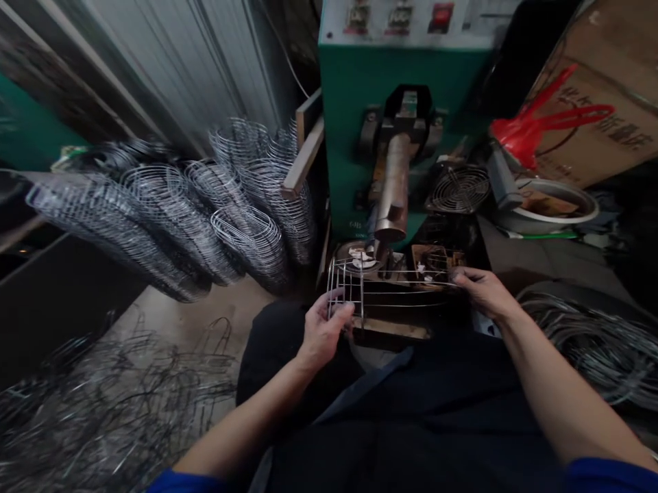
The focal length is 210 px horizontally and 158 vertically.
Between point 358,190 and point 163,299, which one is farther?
point 163,299

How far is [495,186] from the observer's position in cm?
35.4

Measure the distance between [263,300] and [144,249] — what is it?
543 mm

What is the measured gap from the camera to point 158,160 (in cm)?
125.9

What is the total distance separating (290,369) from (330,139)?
604 millimetres

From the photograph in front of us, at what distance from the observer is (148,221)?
65.0 centimetres

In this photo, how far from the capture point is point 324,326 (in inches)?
12.34

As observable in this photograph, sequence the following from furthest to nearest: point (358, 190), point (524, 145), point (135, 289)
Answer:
point (135, 289), point (358, 190), point (524, 145)

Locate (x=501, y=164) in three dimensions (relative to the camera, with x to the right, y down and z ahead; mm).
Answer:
(310, -195, 365)

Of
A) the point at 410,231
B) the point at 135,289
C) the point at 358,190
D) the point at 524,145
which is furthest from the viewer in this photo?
the point at 135,289

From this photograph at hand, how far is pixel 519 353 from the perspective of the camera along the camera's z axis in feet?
0.963

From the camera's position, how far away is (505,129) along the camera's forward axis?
0.462 meters

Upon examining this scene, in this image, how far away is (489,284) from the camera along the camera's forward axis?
325 mm

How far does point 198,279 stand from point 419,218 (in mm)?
1028

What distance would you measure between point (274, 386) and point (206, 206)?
2.135 ft

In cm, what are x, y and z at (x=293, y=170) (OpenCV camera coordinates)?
(-6.6, -19.5, 41.8)

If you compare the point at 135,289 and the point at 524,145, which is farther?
the point at 135,289

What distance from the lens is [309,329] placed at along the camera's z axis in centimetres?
32.5

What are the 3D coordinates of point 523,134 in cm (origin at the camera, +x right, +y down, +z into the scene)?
(43.7, -33.3, 45.4)

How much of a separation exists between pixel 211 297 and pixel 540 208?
140.9 cm

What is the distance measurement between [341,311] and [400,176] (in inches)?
11.20

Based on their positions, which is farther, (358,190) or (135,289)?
(135,289)

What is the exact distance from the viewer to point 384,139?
420 mm
